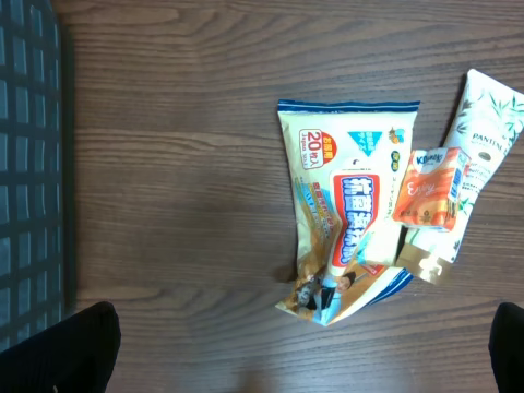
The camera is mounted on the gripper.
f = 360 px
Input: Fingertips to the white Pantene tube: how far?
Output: 33.4 centimetres from the fingertips.
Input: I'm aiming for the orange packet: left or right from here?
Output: Right, judging by the image.
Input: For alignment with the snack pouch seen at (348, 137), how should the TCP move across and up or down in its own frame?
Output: You'd move 4.7 centimetres to the right and 2.2 centimetres down.
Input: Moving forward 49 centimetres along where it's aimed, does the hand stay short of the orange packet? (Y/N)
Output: N
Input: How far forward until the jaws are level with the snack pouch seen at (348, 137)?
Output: Around 24.9 centimetres forward.
